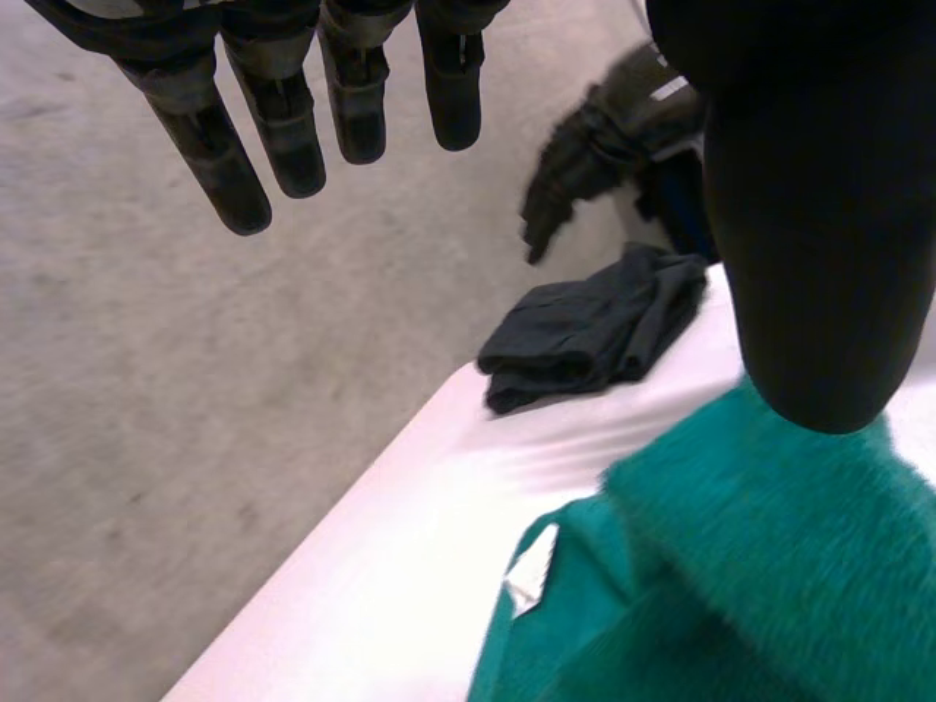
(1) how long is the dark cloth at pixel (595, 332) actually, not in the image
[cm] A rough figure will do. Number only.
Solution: 25
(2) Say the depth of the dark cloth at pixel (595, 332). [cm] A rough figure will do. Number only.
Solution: 56
